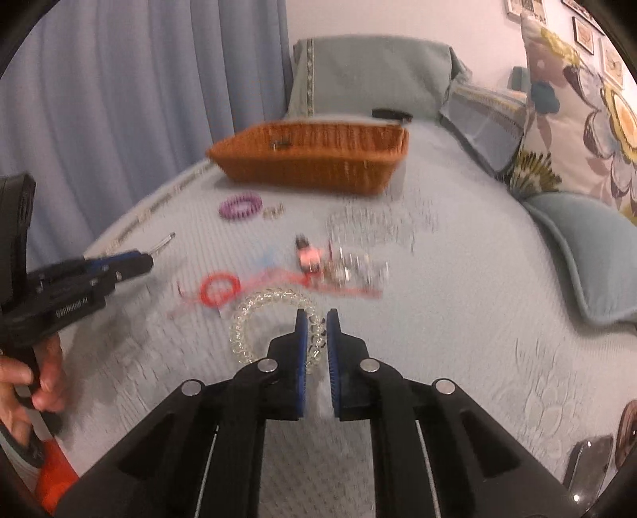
- Distance from the grey-green pillow near column 370, row 75 to the spot at pixel column 187, row 146 in centimetres? Just the number.
= 86.4
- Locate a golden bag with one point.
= Not visible
